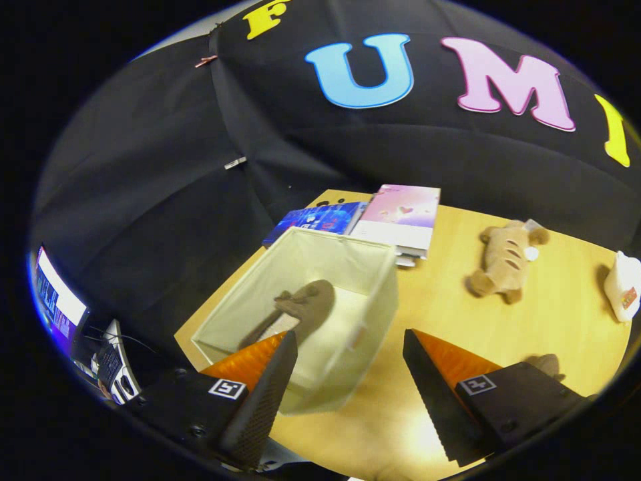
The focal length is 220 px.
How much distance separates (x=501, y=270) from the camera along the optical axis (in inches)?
11.16

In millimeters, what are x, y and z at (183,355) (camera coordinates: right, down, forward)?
(-684, 601, 745)

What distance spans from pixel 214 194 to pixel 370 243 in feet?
2.780

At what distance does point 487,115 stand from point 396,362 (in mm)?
672

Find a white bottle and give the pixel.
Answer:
[623, 288]

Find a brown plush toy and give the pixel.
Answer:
[506,260]

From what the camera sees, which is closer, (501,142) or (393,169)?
(501,142)

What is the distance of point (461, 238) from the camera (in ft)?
1.464

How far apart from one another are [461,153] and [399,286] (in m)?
0.462

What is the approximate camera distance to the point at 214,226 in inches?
35.77

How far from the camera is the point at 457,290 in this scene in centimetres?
34.9

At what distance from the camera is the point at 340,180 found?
2.802 ft

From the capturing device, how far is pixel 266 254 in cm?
34.7

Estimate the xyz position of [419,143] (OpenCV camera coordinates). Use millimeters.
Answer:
(280, -333, 540)

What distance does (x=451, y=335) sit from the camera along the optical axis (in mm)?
285

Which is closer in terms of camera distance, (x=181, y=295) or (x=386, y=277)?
(x=386, y=277)

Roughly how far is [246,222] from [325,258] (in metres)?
0.760

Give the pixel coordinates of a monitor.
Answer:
[55,300]

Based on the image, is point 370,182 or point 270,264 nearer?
point 270,264

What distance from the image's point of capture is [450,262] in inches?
15.96

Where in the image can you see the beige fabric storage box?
[364,297]
